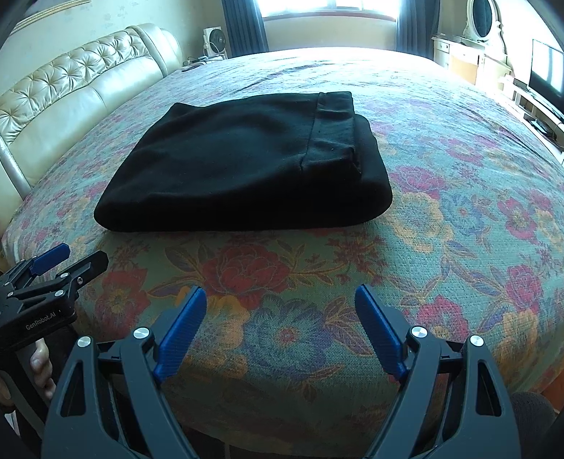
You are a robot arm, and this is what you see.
Please identify which of the point at (406, 178) and the point at (220, 77) is nearest the camera.
Answer:
the point at (406, 178)
Tell me the distance from the viewpoint to the point at (392, 88).
Answer:
around 41 cm
From the viewpoint of this shot, is the point at (146, 203) under 40 cm away?
Answer:
yes
Are the camera and the point at (186, 133) separated by more than 60 cm?
Answer:
no
What's the z-distance of the point at (279, 111) from the camera?
Answer:
around 23 cm
Between the point at (186, 133) and the point at (392, 88), what's the distance?
Answer:
around 46 cm
I'd like the distance from the camera to the point at (230, 124).
Answer:
around 23 cm
